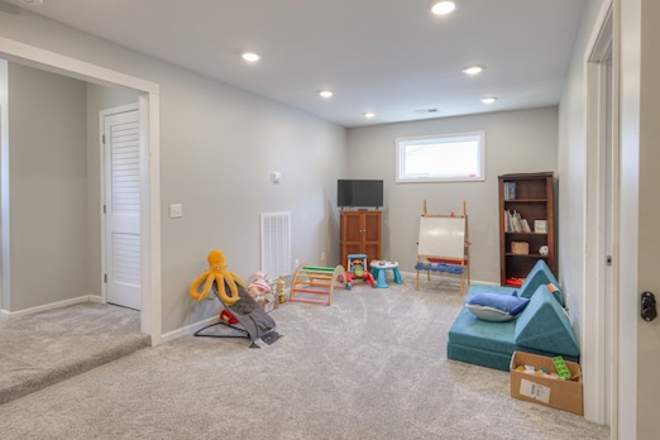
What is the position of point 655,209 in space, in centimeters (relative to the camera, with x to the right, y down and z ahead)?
(94, -3, 109)

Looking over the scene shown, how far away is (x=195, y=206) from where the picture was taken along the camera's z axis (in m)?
3.61

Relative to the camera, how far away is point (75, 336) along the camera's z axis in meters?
3.19

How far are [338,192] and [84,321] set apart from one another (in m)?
3.59

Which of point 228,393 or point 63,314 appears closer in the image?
point 228,393

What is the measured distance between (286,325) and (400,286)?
215cm

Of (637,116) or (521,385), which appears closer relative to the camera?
(637,116)

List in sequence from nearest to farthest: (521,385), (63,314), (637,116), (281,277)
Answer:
(637,116) → (521,385) → (63,314) → (281,277)

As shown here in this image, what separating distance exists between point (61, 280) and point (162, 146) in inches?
82.0

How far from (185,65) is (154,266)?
5.98 ft

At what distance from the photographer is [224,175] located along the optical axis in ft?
13.0

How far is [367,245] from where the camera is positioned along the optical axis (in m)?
5.77

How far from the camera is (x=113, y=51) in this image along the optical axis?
2.81m

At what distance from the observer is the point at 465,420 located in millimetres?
2216

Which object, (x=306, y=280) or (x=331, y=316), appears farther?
(x=306, y=280)

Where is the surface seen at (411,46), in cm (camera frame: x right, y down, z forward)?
(65, -138, 289)

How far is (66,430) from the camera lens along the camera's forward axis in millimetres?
2120

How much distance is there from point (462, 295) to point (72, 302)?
462 centimetres

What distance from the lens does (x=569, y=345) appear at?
97.4 inches

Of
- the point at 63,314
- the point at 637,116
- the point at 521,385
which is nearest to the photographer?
the point at 637,116

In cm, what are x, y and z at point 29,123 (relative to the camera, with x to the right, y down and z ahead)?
(-304, -98, 370)

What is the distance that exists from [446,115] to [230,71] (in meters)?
3.30

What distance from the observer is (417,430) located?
2.12 m
